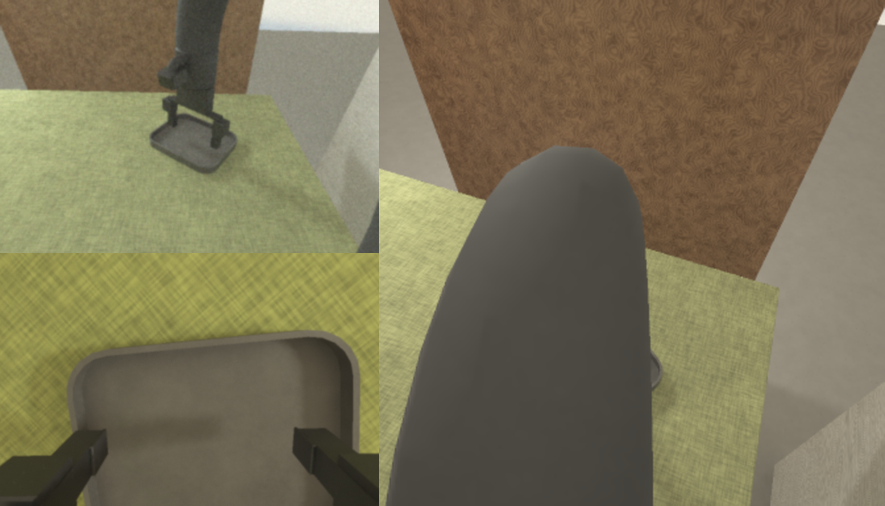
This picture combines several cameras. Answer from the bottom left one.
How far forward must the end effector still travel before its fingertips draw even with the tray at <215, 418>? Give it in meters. ~0.030 m.
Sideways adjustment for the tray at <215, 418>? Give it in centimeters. Right by 1.1 cm.
